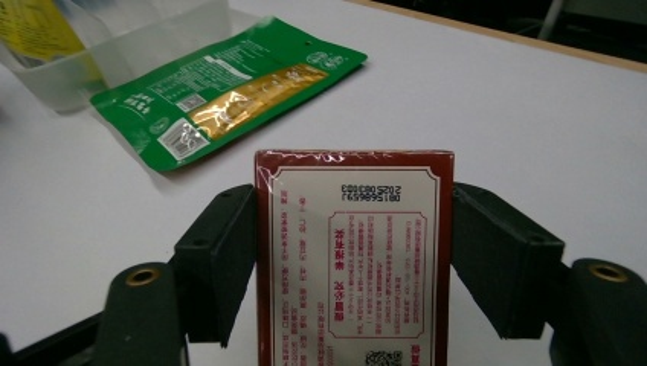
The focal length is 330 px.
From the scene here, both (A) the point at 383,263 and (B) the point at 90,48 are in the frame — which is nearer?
(A) the point at 383,263

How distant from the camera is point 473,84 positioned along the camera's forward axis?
308 mm

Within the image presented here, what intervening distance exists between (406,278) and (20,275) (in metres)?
0.244

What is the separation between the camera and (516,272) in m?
0.068

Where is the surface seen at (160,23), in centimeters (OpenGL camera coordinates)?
(-16.2, 16.0, -33.0)

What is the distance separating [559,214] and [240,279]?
0.701 ft

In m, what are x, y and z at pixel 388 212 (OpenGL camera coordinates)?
(0.018, -0.008, -0.093)

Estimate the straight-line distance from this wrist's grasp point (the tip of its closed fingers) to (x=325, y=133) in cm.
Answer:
17.1

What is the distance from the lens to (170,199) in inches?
9.44

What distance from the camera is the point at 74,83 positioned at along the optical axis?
0.303m

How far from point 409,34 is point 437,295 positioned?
0.363 m

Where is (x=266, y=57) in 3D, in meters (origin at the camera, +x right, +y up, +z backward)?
(-0.061, 0.135, -0.356)

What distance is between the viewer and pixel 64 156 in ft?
0.925

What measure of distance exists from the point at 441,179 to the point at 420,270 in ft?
0.086

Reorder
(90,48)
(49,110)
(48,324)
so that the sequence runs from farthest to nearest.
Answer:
1. (49,110)
2. (90,48)
3. (48,324)

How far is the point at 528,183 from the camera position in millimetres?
227

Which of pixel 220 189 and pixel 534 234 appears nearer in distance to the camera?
pixel 534 234

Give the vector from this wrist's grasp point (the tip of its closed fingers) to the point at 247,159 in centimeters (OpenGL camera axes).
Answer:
(-6.8, 2.5, -14.9)

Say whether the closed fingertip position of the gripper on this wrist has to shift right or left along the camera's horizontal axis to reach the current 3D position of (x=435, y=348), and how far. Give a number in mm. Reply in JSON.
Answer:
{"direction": "right", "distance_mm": 23}

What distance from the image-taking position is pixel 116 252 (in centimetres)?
21.3

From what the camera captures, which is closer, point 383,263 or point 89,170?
point 383,263

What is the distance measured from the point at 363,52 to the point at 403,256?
317mm

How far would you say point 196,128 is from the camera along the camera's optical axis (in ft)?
0.895

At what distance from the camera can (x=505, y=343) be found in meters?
0.163

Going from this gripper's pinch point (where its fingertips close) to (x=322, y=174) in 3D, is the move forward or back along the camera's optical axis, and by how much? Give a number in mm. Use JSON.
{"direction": "back", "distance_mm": 19}

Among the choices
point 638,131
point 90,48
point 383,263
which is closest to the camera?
point 383,263

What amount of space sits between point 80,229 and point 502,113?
0.336m
